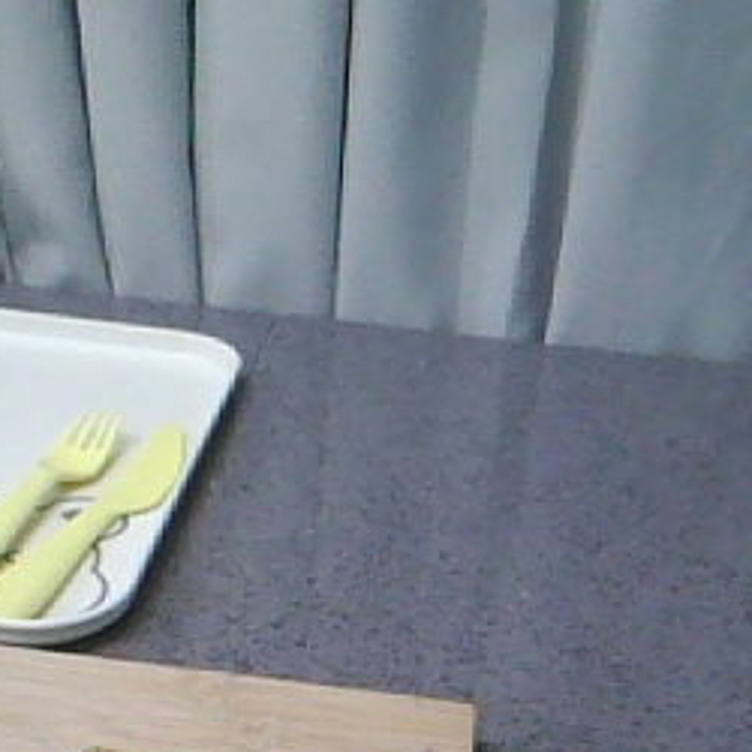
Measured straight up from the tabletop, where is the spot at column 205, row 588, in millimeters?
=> 0
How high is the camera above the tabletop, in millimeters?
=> 290
